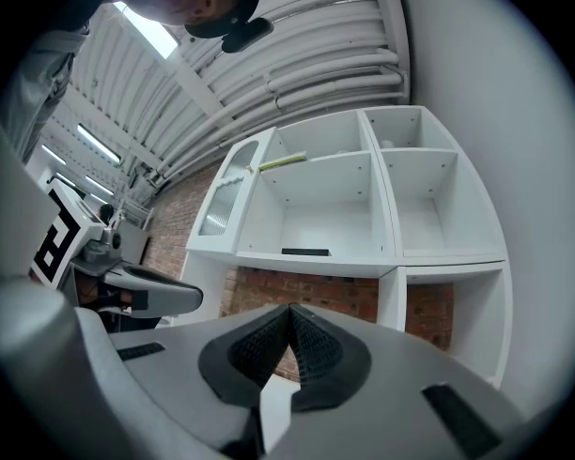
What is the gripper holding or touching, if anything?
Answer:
Possibly a white object between its fingers
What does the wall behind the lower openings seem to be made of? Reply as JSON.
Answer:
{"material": "brick"}
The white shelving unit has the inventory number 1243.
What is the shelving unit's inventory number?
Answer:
The shelving unit's inventory number is 1243.
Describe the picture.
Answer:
A wide-angle view over a gripper's dark fingertips shows a white, mostly empty shelving unit in a room with exposed brick and a white ceiling with pipes and strip lights.
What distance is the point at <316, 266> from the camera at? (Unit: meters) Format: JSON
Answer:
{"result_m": 0.341}
